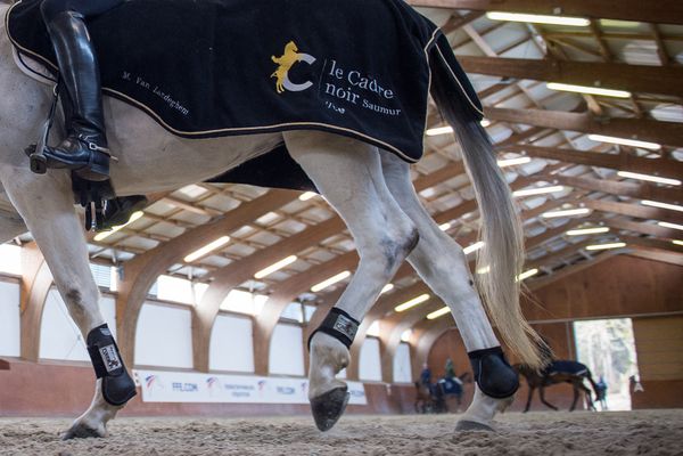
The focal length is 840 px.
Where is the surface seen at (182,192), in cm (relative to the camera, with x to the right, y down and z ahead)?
(-440, -99, 2325)

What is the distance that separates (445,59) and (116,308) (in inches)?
850

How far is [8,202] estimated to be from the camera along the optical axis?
412 centimetres

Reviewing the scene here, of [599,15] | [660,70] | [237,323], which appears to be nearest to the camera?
[599,15]

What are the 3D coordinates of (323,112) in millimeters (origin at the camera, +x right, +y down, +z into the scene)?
(-74, -487, 3539)

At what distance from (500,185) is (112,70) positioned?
1.90 metres

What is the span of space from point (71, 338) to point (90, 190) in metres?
20.0

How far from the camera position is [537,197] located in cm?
3381

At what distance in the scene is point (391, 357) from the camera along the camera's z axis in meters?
40.7

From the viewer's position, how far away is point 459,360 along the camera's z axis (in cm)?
4400

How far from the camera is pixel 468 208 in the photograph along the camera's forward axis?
30625mm

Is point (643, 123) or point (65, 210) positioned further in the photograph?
point (643, 123)

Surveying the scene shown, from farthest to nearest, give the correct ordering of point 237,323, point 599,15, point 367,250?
point 237,323 > point 599,15 > point 367,250

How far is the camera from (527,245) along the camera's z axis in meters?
37.0

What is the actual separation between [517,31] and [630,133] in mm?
4072

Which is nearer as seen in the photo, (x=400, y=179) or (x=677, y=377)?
(x=400, y=179)

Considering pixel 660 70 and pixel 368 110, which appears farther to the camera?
pixel 660 70

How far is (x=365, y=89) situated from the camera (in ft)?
12.1

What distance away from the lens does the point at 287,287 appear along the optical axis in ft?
103

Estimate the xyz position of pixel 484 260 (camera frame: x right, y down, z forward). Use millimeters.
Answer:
(677, 154, 3975)

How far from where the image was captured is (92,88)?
3578mm

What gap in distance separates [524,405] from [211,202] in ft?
70.1

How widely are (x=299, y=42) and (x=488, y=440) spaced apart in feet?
6.26
